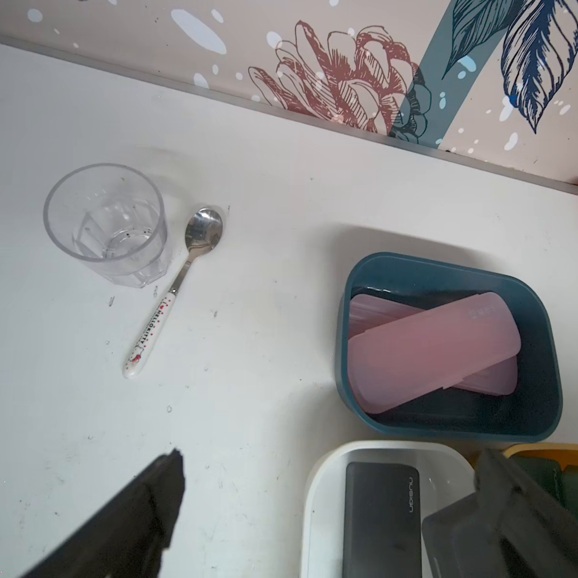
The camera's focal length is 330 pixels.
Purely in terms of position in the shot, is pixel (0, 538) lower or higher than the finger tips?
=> Pixel (0, 538) is lower in the shot.
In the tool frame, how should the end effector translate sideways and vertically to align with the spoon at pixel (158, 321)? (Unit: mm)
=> Move the gripper 168 mm left and 87 mm down.
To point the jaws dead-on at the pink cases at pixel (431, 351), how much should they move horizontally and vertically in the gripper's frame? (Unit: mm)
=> It's 109 mm right and 132 mm down.
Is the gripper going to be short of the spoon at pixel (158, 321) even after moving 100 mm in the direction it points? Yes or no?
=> Yes
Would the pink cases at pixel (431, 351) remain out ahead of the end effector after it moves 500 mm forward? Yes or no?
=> No
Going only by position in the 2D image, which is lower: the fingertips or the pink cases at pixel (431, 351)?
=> In the 2D image, the fingertips appear lower than the pink cases at pixel (431, 351).
